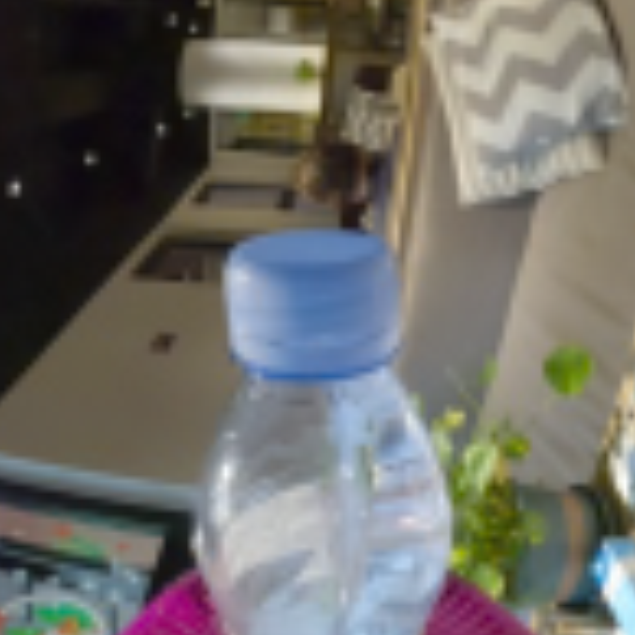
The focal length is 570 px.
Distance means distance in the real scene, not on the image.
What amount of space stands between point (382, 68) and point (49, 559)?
358.6 cm

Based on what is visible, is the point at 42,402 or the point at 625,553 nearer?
the point at 625,553

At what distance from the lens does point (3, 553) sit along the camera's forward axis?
1.609 meters

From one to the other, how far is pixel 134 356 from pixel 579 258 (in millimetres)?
2222

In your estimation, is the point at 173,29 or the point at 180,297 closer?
the point at 180,297

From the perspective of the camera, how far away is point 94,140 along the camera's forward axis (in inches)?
147.53

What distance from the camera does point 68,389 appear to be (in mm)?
2399

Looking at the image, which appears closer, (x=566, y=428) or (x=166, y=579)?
(x=566, y=428)

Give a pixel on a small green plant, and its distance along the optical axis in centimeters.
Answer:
(494, 520), 47.3 centimeters

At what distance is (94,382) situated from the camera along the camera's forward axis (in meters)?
2.488

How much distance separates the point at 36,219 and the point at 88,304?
0.621 m

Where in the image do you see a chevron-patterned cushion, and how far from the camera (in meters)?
(533, 68), 0.983 meters

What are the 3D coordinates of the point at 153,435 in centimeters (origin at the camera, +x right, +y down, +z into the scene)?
(-64.7, 46.1, 216.3)

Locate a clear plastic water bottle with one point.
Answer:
(324, 559)

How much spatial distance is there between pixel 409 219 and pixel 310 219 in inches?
149.56

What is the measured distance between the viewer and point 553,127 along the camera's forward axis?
3.296 ft

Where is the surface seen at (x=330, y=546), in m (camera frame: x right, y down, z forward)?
(0.002, 0.035, 0.084)

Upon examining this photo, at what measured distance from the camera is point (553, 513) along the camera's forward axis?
494 millimetres

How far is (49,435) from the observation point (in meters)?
2.068

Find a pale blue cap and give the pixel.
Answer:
[310,297]

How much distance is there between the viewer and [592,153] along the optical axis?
997 millimetres
